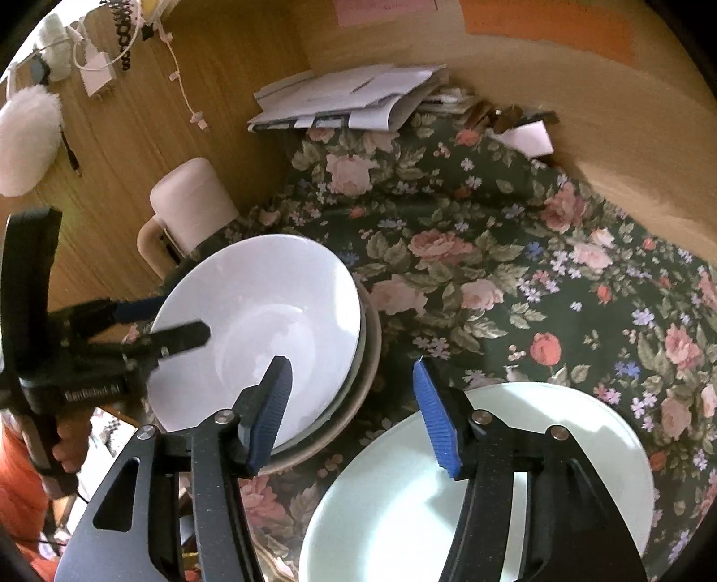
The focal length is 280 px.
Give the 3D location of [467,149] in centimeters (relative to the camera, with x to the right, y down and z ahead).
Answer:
(10.4, -13.3, 20.8)

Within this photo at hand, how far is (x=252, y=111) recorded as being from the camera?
0.300 meters

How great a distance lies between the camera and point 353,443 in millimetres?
153

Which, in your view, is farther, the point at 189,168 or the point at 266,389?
the point at 189,168

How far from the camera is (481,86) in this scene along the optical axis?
0.232 meters

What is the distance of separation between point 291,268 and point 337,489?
139 mm

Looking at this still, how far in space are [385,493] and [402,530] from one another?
0.088 feet

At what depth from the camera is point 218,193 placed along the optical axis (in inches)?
10.08

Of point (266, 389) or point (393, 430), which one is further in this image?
point (393, 430)

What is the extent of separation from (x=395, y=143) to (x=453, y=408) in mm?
236

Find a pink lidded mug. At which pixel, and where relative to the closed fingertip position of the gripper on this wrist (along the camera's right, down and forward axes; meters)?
(188, 202), offset (-0.163, -0.131, 0.101)

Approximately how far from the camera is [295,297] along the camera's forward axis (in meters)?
0.190

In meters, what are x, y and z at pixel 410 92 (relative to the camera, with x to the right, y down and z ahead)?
(0.053, -0.181, 0.192)

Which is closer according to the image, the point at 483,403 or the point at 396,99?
the point at 483,403

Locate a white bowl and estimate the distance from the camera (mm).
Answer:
(265, 323), 193 mm

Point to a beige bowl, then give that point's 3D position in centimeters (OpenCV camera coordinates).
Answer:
(359, 403), at (0.4, 5.0, 12.4)

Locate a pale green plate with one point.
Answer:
(590, 429)

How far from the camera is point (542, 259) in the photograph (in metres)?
0.205

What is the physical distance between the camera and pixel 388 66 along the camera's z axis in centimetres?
24.7

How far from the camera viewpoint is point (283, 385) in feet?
0.330

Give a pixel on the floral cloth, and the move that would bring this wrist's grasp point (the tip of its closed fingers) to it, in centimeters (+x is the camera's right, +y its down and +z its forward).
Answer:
(516, 269), offset (14.2, -6.1, 7.9)

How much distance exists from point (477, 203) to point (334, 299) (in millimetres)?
199
